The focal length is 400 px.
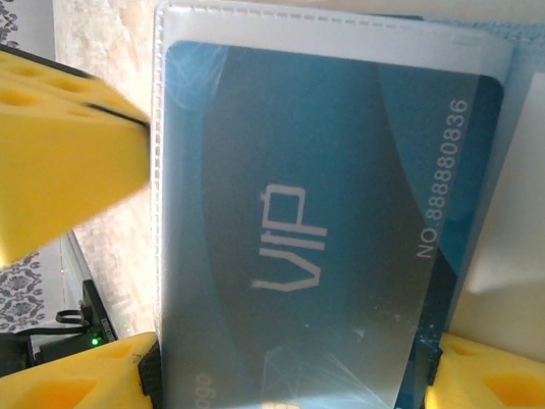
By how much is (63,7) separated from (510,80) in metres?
0.489

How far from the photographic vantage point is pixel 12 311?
70.5cm

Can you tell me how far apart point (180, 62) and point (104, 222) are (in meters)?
0.371

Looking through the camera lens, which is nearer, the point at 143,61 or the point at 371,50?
the point at 371,50

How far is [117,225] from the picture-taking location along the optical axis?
1.178 ft

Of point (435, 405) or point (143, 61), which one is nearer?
point (435, 405)

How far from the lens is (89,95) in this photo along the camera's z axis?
10.3 cm

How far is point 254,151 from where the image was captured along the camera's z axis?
0.225 ft

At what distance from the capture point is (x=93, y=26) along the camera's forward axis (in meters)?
0.345

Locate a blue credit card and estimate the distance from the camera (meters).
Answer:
(317,227), 0.071 meters

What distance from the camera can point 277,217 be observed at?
2.80 inches

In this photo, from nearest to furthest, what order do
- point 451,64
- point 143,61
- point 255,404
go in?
point 451,64 < point 255,404 < point 143,61

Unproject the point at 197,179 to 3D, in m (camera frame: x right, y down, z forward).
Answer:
(-0.013, -0.005, 0.072)

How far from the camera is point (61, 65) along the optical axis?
0.384 ft

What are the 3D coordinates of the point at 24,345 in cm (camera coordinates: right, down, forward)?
(-24.9, 14.1, 40.9)

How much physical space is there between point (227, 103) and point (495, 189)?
6.2 centimetres

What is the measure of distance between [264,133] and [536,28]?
58 millimetres

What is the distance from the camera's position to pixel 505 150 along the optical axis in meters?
0.084

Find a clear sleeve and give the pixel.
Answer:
(317,17)
